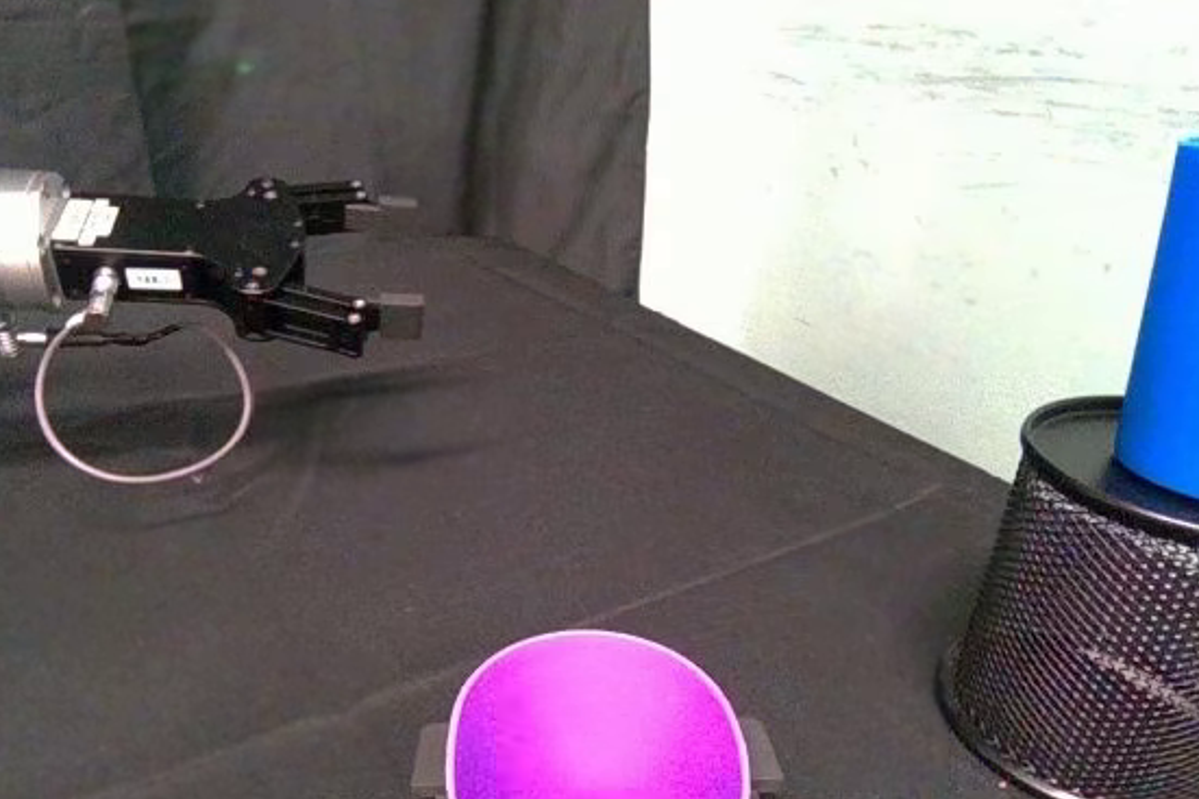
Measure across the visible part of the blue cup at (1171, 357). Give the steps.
Actual size ≈ 8.0 cm
Endpoints: (1171, 170), (1171, 490)
Size in the image = 490 − 170 = 320 px
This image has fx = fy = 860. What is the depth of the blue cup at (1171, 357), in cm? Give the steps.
Distance = focal length × actual size / size in the image = 860 × 8.0 / 320 = 21.5 cm
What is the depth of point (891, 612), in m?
0.332
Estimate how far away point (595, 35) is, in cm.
83.7
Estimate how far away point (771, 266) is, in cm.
93.5
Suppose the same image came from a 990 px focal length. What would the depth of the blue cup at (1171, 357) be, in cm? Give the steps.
Distance = focal length × actual size / size in the image = 990 × 8.0 / 320 = 24.8 cm
